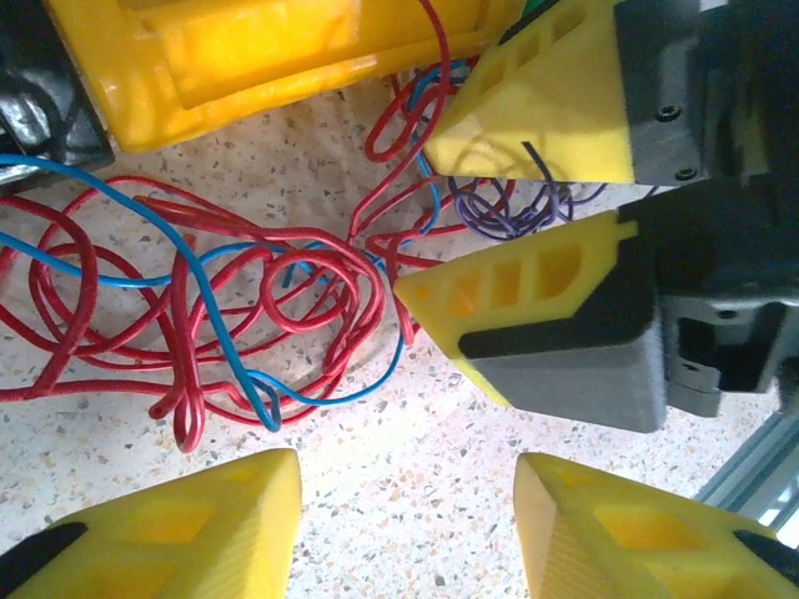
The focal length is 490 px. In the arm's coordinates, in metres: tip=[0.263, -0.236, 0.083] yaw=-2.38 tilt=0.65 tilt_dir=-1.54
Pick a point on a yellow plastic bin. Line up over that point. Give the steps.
Yellow plastic bin: pixel (225, 56)
Spot straight below the gripper: (310, 406)
Gap right in the image: about -0.030 m
Gap up in the image: about 0.088 m
Image right, in the arm's axes = (cos(yaw), sin(yaw)) = (cos(-2.38), sin(-2.38)) = (-0.724, -0.690)
Image up, in the arm's axes = (-sin(yaw), cos(yaw)) = (0.690, -0.724)
Move = gap right * image right + gap up * image up = -0.030 * (-0.724, -0.690) + 0.088 * (0.690, -0.724) = (0.082, -0.043) m
Target = tip + move = (0.263, -0.236) + (0.082, -0.043) = (0.345, -0.279) m
Distance to move = sqrt(0.082^2 + (-0.043)^2) = 0.093 m
Lined up before moving (within 0.02 m)? 0.093 >= 0.02, so no
